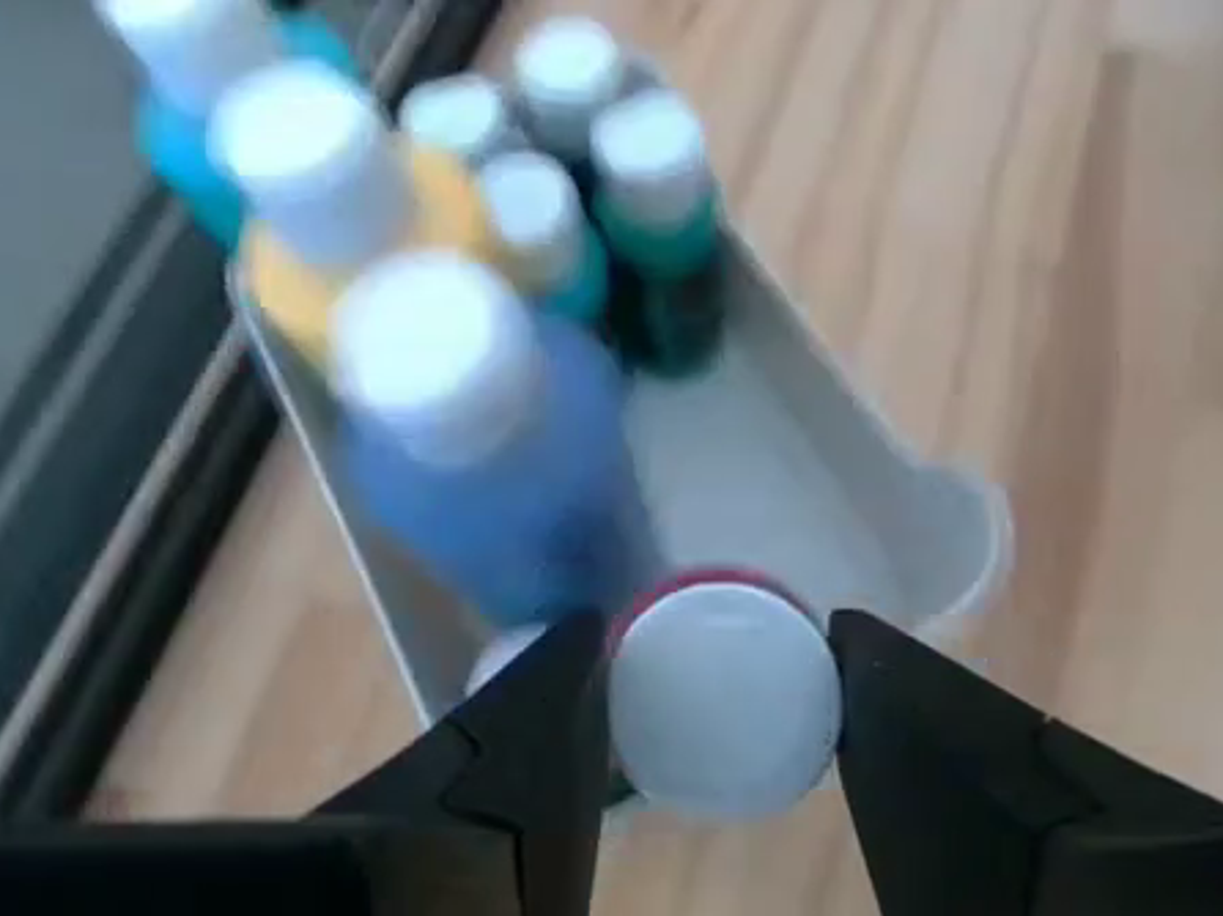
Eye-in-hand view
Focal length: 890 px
how far the blue bottle at pixel (483, 442) from the tray at pixel (788, 492)
A) 16.8 centimeters
B) 8.1 centimeters
Answer: A
how wide would u say the blue bottle at pixel (483, 442) is
A) 6.9 centimeters
B) 4.7 centimeters
Answer: B
